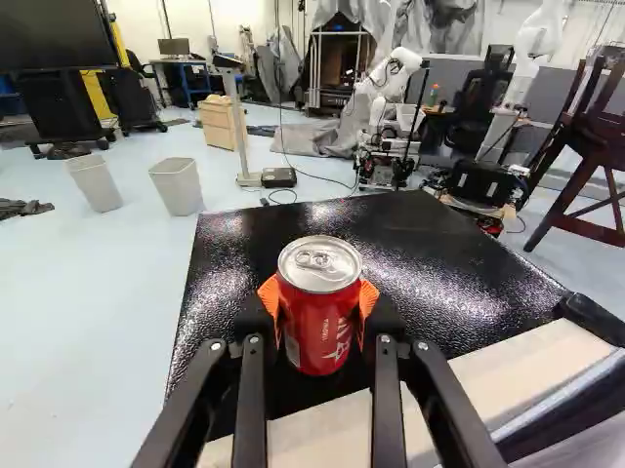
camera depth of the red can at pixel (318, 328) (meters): 0.17
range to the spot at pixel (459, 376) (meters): 0.21
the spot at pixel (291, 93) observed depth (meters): 7.21
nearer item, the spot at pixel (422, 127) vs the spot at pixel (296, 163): spot at pixel (422, 127)
